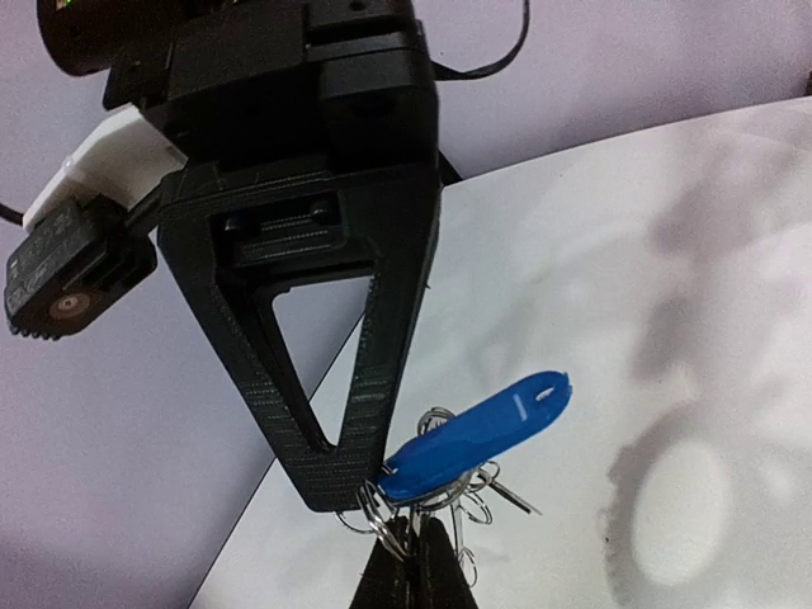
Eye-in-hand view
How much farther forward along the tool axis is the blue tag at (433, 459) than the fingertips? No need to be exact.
1 cm
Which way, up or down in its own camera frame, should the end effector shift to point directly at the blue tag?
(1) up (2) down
1
